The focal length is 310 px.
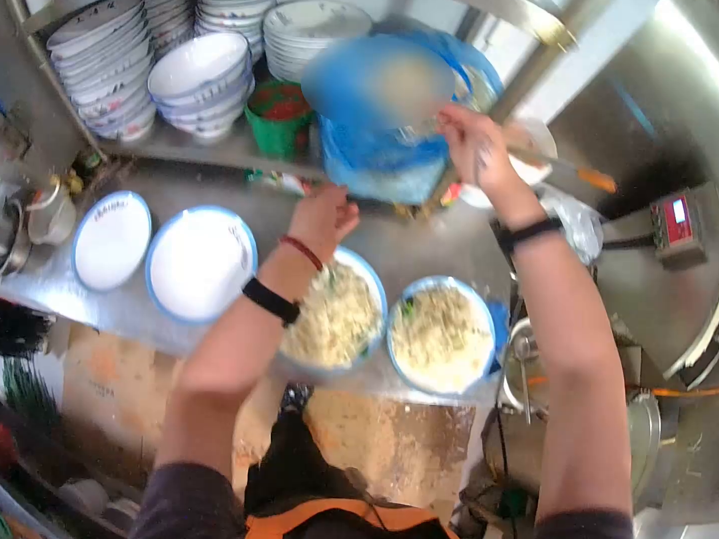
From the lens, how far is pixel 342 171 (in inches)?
20.27

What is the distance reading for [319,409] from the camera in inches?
49.49

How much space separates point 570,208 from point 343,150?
2.959 ft

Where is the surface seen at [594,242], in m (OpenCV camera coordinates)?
(0.828, -0.109, 0.860)

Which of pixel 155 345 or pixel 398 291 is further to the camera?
pixel 398 291

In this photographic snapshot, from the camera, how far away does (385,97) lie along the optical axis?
1.517 ft

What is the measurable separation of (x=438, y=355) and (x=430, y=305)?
0.10 meters

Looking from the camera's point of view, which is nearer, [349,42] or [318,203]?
[318,203]

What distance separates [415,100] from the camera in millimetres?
448

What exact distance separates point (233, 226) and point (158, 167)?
1.021 feet

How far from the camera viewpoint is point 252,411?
1192 mm

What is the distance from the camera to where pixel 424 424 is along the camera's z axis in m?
1.31

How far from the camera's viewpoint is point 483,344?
59.0 cm

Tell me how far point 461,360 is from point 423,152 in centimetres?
40.1

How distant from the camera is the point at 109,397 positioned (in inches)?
40.72

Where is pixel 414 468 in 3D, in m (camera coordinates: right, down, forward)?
(0.266, 0.960, 1.258)

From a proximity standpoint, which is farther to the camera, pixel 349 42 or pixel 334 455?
pixel 334 455

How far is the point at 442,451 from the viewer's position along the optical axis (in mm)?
1290

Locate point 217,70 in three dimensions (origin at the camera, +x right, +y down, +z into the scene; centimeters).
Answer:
(-26.2, -37.3, 44.3)

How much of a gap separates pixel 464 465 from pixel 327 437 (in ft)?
2.39

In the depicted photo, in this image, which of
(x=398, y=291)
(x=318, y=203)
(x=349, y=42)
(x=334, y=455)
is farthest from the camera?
(x=334, y=455)

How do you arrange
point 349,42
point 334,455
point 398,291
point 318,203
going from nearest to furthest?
point 318,203 < point 349,42 < point 398,291 < point 334,455

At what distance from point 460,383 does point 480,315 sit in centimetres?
15.1
